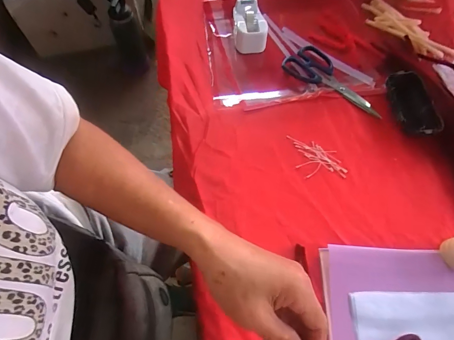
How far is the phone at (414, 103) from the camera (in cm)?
48.5
